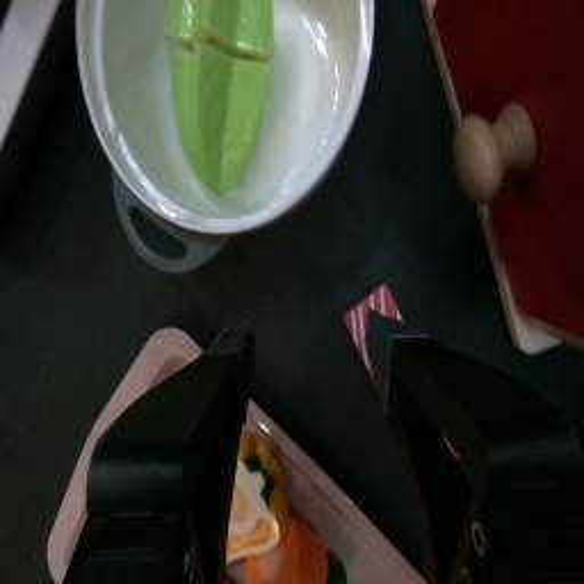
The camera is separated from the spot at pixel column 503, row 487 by 71 mm.
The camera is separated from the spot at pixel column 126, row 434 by 75 mm.
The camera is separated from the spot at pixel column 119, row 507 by 69 mm.
